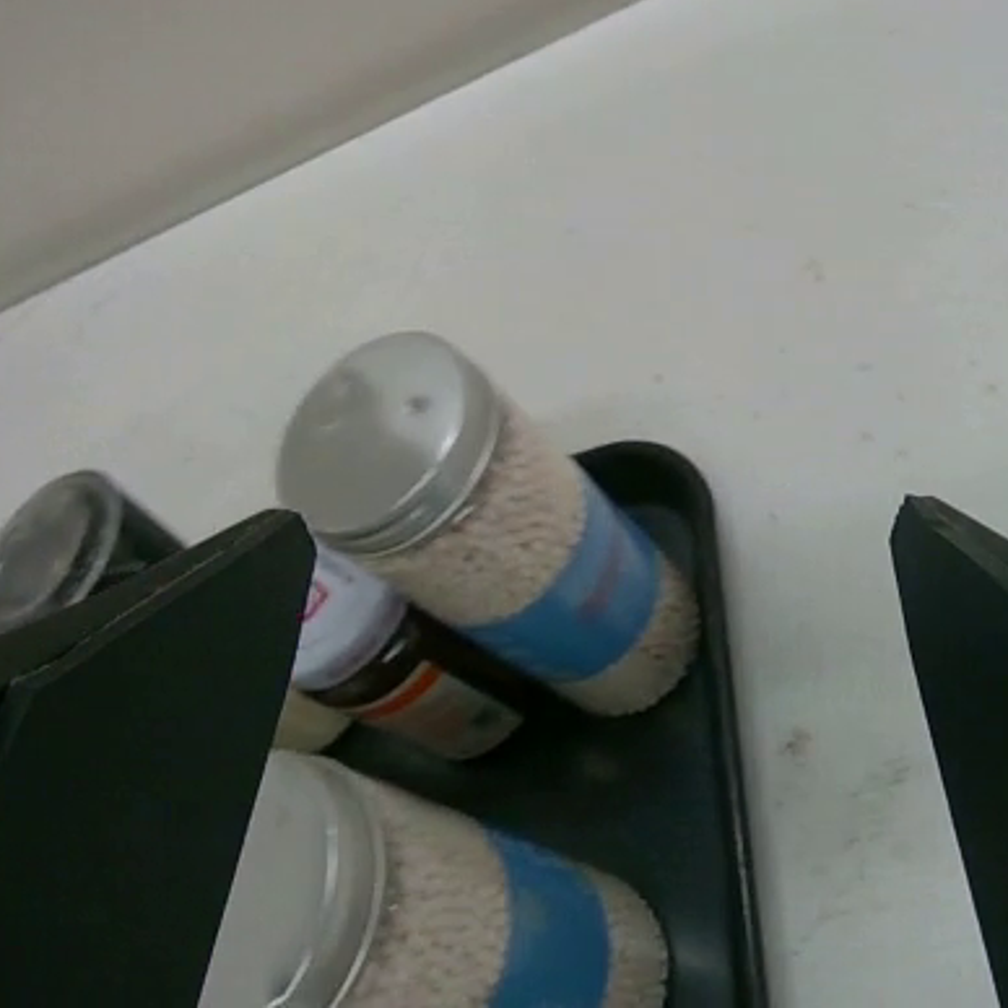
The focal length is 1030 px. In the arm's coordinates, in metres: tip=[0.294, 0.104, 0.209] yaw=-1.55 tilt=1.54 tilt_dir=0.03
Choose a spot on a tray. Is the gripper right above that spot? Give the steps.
Tray: at (637, 793)
Spot straight below the gripper: (932, 839)
Gap right in the picture ~ -0.090 m
Gap up in the picture ~ 0.025 m
Picture right, in the arm's axes = (cos(yaw), sin(yaw)) = (cos(-1.55), sin(-1.55)) = (0.021, -1.000)
Picture up, in the arm's axes = (-sin(yaw), cos(yaw)) = (1.000, 0.021)
Move = gap right * picture right + gap up * picture up = -0.090 * (0.021, -1.000) + 0.025 * (1.000, 0.021) = (0.023, 0.091) m
New position = tip + move = (0.294, 0.104) + (0.023, 0.091) = (0.317, 0.195) m
Distance to move = sqrt(0.023**2 + 0.091**2) = 0.094 m
Lined up (within 0.02 m)? 0.094 >= 0.02, so no
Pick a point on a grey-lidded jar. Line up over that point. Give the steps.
Grey-lidded jar: at (411, 468)
Spot straight below the gripper: (932, 839)
Gap right in the picture ~ -0.072 m
Gap up in the picture ~ 0.057 m
Picture right, in the arm's axes = (cos(yaw), sin(yaw)) = (cos(-1.55), sin(-1.55)) = (0.021, -1.000)
Picture up, in the arm's axes = (-sin(yaw), cos(yaw)) = (1.000, 0.021)
Move = gap right * picture right + gap up * picture up = -0.072 * (0.021, -1.000) + 0.057 * (1.000, 0.021) = (0.055, 0.073) m
New position = tip + move = (0.294, 0.104) + (0.055, 0.073) = (0.349, 0.177) m
Distance to move = sqrt(0.055**2 + 0.073**2) = 0.091 m
Lined up before the move (within 0.02 m)? 0.091 >= 0.02, so no
